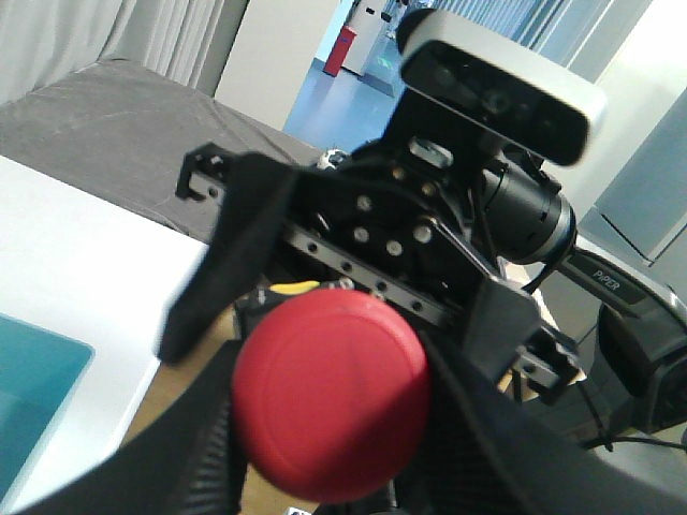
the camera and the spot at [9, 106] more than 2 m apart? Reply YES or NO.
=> NO.
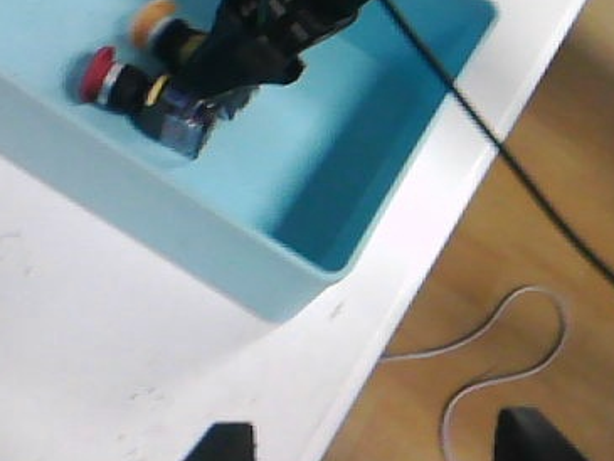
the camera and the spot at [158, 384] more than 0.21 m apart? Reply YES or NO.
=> YES.
